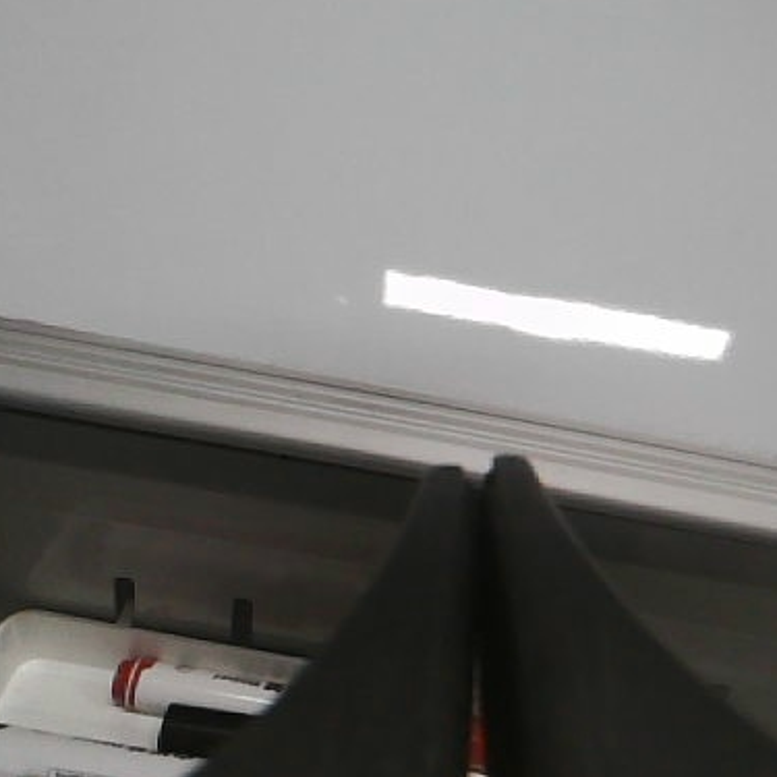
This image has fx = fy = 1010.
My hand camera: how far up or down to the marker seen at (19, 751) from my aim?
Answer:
182 millimeters down
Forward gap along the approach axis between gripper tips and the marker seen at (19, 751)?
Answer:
147 millimeters
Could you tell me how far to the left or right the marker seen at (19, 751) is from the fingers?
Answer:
141 millimeters to the left
